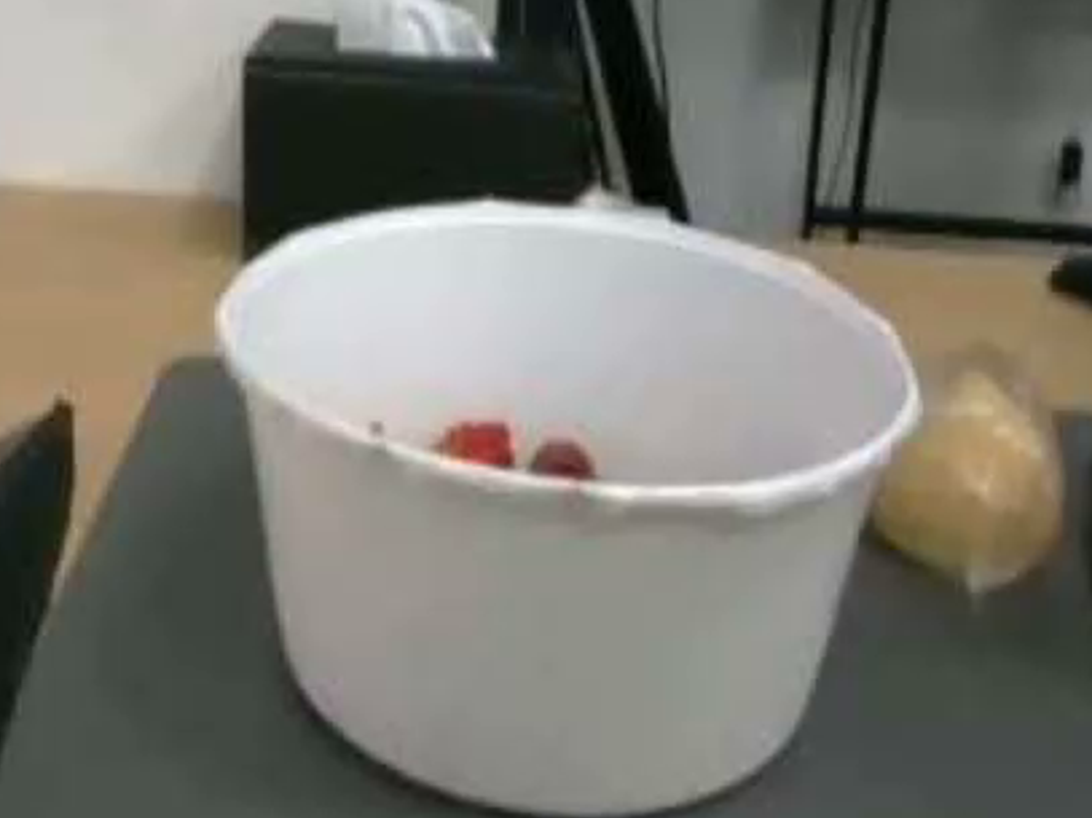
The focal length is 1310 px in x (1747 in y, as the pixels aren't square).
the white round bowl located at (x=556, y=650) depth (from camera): 37.1 cm
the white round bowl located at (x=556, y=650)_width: 18.5 cm
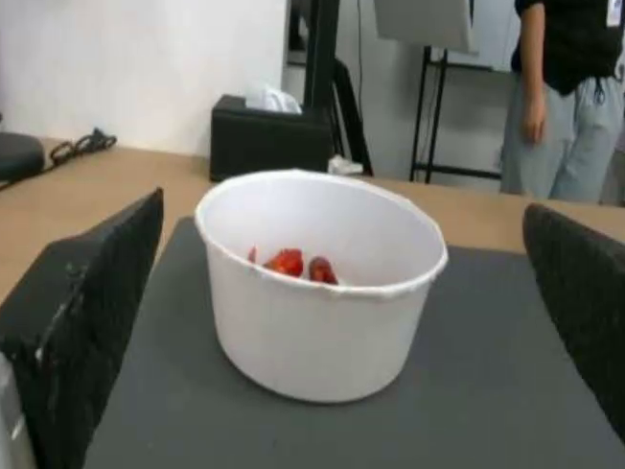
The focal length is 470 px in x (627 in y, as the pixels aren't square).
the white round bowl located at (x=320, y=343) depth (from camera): 36.8 cm
